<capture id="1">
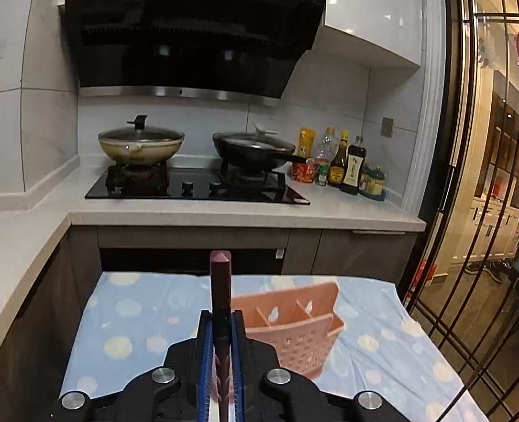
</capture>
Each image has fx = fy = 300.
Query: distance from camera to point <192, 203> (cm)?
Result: 87.9 centimeters
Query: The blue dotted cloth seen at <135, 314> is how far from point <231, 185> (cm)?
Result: 68.4 centimeters
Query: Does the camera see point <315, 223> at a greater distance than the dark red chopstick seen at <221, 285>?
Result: Yes
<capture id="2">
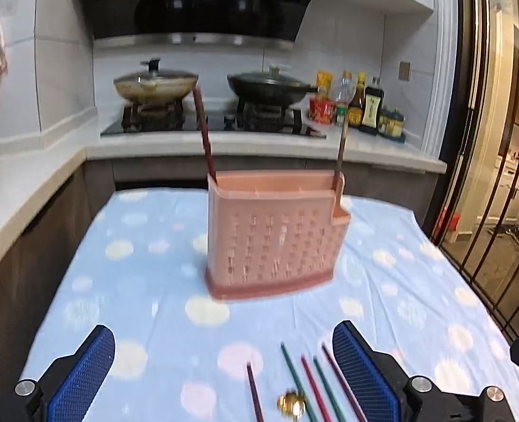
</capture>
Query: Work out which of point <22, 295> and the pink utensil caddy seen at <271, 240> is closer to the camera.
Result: The pink utensil caddy seen at <271, 240>
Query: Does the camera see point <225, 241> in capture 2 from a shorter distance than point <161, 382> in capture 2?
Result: No
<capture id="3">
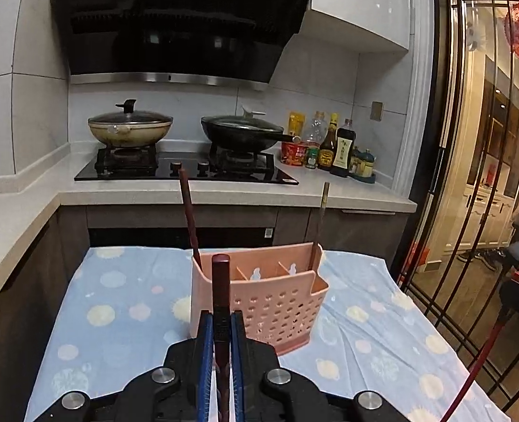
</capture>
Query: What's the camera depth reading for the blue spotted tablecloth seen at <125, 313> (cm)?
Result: 40.2 centimeters
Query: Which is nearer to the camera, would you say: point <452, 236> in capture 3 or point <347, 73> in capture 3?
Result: Point <347, 73> in capture 3
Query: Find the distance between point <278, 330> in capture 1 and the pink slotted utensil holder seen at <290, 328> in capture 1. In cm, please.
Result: 1.4 centimeters
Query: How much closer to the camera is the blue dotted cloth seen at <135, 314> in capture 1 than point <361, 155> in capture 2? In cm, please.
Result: 47.8 centimeters
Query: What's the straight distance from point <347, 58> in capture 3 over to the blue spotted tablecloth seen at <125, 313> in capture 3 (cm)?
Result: 160.4 centimeters
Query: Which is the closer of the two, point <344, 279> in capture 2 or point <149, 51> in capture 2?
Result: Point <344, 279> in capture 2
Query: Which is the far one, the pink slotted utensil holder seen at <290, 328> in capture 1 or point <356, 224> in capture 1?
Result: Point <356, 224> in capture 1
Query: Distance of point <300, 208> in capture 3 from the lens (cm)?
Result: 97.7 centimeters
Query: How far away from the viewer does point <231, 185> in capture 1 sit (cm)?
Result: 108.0 centimeters
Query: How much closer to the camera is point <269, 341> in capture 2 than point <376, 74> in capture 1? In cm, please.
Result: 109.0 centimeters
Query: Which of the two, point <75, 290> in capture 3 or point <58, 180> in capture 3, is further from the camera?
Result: Point <58, 180> in capture 3
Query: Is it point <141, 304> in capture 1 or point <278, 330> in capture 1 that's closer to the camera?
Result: Point <278, 330> in capture 1
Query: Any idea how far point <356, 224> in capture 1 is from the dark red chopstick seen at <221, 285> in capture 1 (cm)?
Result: 97.5 centimeters
